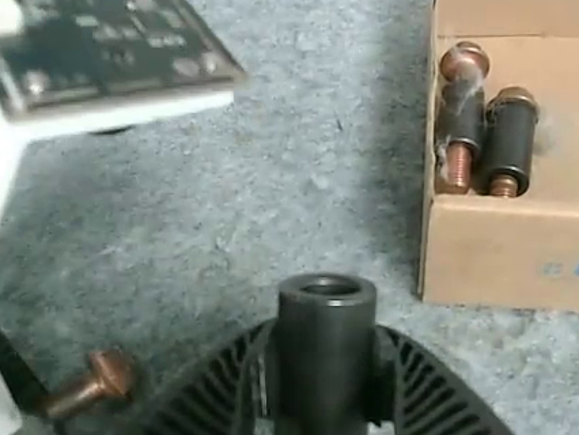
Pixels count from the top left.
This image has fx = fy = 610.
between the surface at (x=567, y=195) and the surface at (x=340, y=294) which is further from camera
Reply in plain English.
The surface at (x=567, y=195) is further away.

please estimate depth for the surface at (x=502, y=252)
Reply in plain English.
Estimated at 17.5 cm.

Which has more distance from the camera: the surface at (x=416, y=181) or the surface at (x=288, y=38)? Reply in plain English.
The surface at (x=288, y=38), by depth.

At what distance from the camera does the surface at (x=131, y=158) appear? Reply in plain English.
Close to 26.7 cm.

